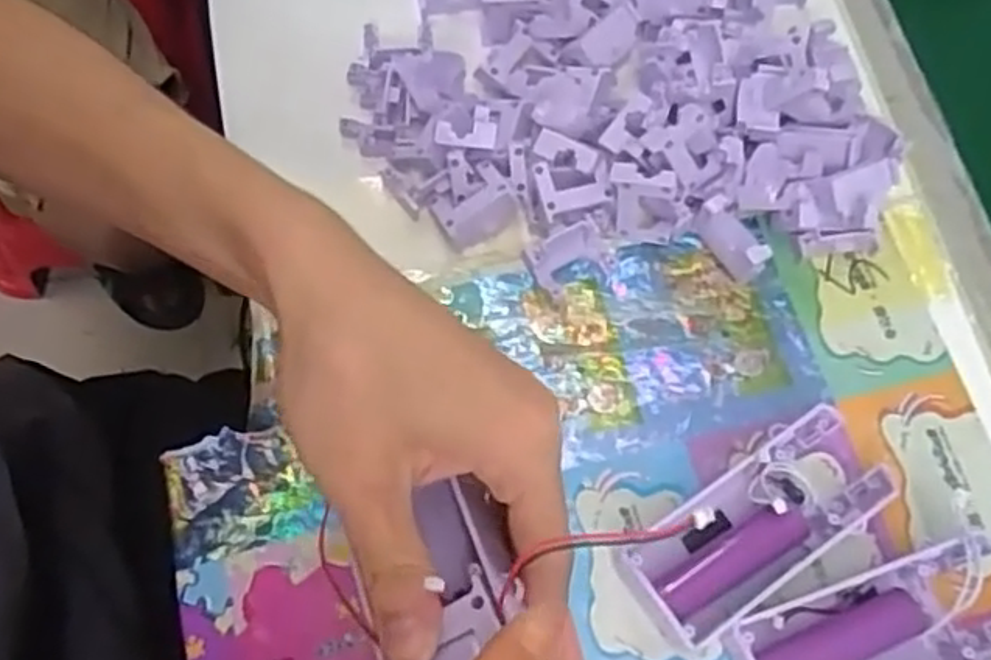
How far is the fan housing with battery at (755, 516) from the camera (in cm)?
35.6
